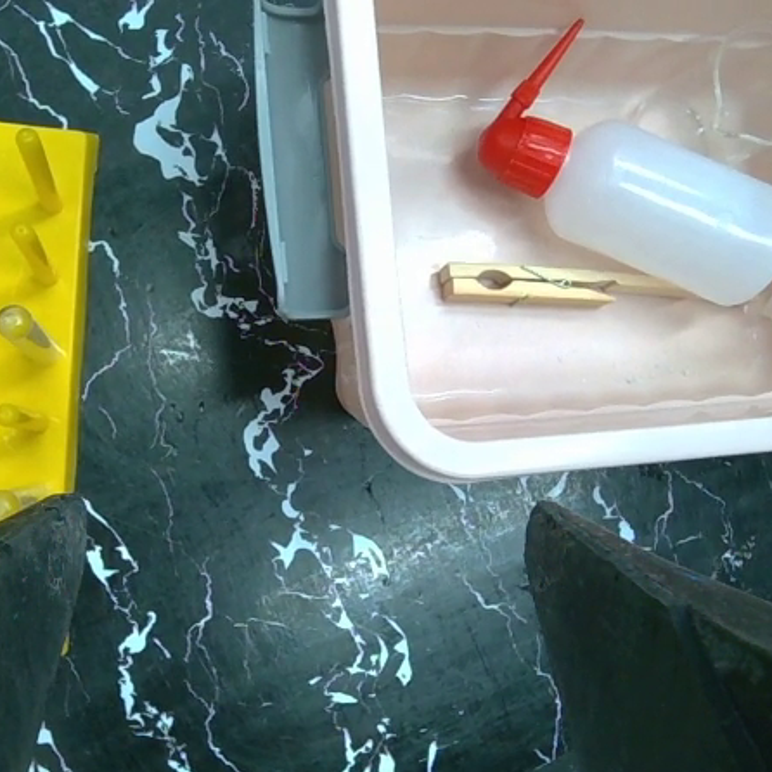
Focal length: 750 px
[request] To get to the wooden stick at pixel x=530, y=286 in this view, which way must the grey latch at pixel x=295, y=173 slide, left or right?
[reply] right
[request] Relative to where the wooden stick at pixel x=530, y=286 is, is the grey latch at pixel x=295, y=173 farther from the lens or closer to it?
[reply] closer
